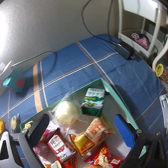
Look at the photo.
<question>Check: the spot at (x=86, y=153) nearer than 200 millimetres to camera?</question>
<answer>yep</answer>
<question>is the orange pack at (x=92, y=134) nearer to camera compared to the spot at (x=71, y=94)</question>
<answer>yep</answer>
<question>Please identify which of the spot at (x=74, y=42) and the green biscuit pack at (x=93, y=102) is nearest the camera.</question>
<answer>The green biscuit pack at (x=93, y=102) is in front.</answer>
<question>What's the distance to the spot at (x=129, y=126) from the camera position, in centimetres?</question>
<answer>6.7 centimetres or so.</answer>
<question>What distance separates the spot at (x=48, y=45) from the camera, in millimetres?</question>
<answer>303 millimetres or so.</answer>
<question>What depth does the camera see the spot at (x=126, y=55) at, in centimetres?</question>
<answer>I'd estimate 24.9 centimetres.</answer>
